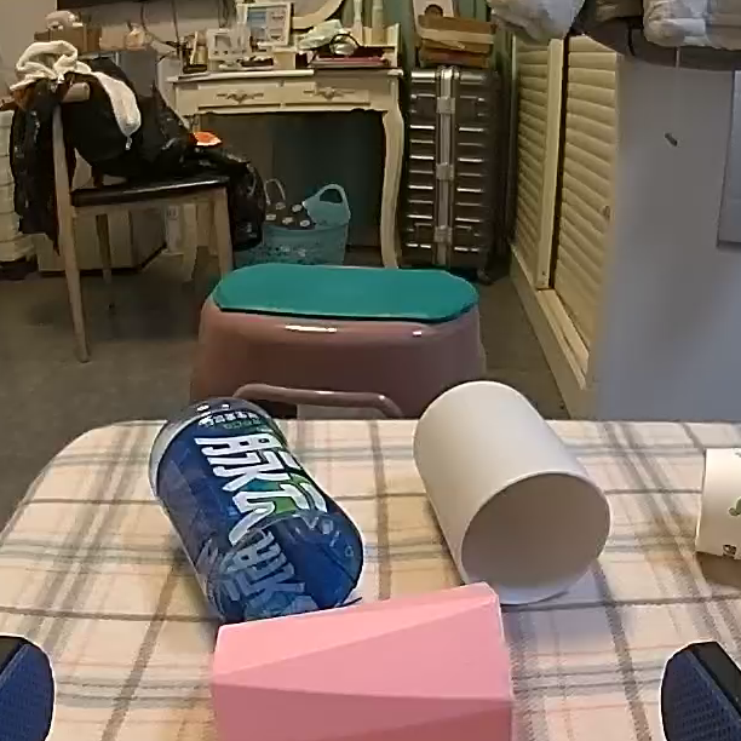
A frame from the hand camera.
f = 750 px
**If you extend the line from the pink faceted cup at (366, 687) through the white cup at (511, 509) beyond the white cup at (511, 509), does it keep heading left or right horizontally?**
right

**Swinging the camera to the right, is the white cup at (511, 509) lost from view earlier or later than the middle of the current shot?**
later

